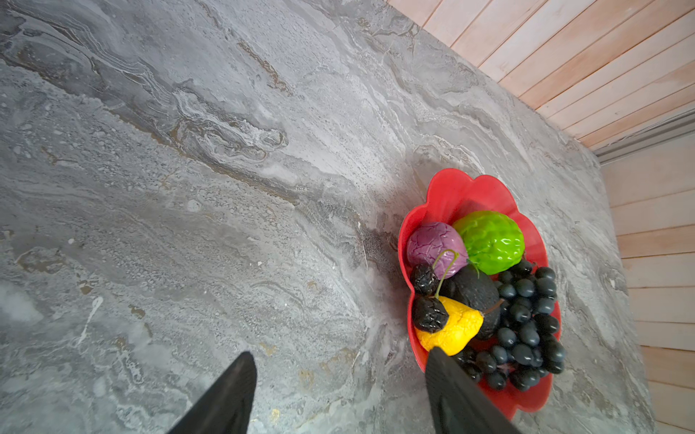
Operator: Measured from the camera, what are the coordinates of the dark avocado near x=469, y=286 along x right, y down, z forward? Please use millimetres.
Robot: 132, 61, 250
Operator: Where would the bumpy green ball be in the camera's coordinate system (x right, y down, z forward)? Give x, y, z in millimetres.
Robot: 166, 11, 268
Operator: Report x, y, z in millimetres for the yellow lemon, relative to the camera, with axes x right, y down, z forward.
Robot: 113, 85, 223
